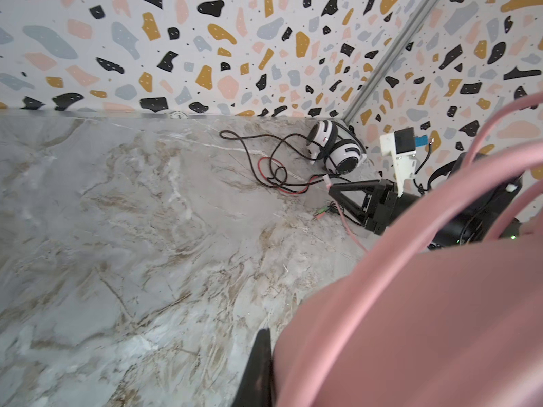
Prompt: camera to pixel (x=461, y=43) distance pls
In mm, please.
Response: approximately 599 mm

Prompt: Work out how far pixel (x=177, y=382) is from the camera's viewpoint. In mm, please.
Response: approximately 306 mm

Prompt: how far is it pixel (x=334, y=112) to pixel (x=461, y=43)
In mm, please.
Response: approximately 380 mm

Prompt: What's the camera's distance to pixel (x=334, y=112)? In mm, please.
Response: approximately 862 mm

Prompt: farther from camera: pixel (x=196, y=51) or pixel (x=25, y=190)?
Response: pixel (x=196, y=51)

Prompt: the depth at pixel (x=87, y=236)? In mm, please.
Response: approximately 360 mm

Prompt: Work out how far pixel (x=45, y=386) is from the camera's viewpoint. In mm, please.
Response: approximately 265 mm

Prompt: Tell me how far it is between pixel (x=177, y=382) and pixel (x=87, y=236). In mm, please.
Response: approximately 241 mm

